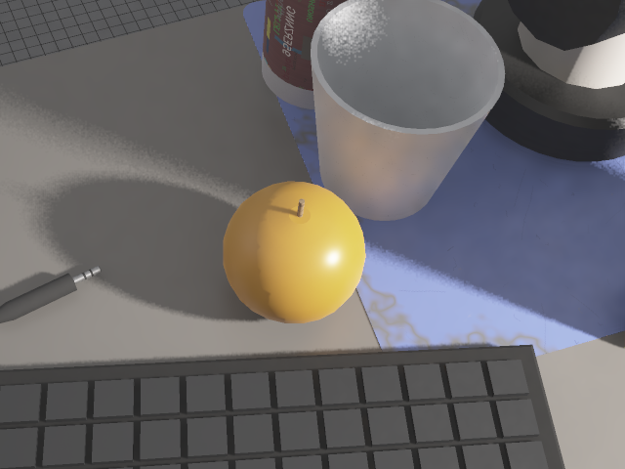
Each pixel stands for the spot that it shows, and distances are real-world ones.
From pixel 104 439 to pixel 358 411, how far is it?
10.6 cm

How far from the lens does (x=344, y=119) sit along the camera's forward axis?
381 mm

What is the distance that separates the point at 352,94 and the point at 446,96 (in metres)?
0.05

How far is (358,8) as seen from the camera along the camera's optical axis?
1.365 ft

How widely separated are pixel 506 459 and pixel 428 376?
47 millimetres

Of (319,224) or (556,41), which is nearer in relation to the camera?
(319,224)

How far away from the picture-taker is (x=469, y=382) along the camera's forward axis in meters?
0.38

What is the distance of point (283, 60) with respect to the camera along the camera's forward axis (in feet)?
1.52

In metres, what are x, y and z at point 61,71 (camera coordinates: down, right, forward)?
(-0.090, -0.139, 0.483)

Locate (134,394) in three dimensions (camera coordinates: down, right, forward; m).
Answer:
(0.067, -0.075, 0.368)

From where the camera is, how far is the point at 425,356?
39.2 centimetres

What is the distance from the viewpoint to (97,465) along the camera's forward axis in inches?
13.78

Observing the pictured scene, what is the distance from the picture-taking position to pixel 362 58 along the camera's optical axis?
44.0 centimetres

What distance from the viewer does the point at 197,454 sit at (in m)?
0.35

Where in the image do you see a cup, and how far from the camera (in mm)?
[400,87], 457 mm

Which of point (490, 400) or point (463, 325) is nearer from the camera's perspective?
point (490, 400)

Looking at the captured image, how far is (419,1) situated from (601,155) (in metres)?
0.14

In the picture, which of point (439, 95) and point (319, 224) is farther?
point (439, 95)
